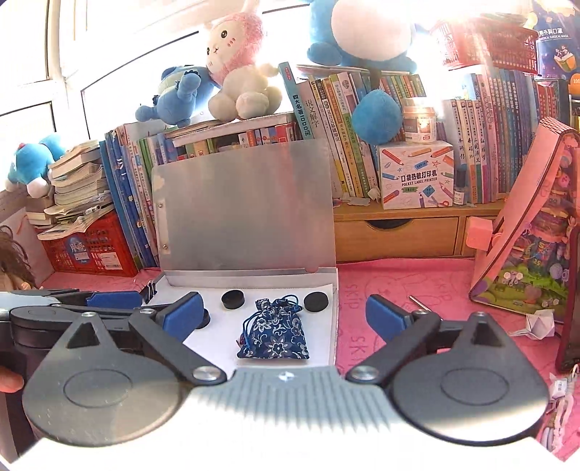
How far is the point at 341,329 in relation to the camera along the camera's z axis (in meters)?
0.312

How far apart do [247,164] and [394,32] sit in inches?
13.12

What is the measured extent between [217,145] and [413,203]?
0.327 metres

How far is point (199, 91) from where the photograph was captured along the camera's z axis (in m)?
0.442

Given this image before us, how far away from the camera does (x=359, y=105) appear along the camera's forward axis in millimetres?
354

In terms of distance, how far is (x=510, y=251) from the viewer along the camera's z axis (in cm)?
23.9

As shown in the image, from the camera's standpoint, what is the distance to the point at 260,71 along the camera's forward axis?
1.314 ft

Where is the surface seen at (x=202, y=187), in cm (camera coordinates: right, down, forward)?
(-13.8, -7.2, 42.2)

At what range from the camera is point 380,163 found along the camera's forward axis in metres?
0.374

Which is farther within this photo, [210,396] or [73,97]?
[73,97]

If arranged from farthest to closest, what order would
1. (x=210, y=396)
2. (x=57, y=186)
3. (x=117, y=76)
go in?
(x=117, y=76) → (x=57, y=186) → (x=210, y=396)

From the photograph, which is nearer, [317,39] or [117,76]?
[317,39]

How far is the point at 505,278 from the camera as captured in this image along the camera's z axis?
9.98 inches

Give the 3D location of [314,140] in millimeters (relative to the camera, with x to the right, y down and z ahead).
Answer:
(37, -127, 362)

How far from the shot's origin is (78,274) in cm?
53.5

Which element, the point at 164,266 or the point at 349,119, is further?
the point at 164,266

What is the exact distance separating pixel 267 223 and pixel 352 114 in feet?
0.719

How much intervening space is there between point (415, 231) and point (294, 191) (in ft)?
0.641

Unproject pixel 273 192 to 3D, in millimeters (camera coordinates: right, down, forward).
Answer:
(-20, -57, 392)

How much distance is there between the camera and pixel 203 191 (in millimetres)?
423

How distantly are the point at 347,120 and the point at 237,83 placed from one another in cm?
19.7

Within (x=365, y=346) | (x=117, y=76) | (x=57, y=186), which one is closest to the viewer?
(x=365, y=346)

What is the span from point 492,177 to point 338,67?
1.012 feet
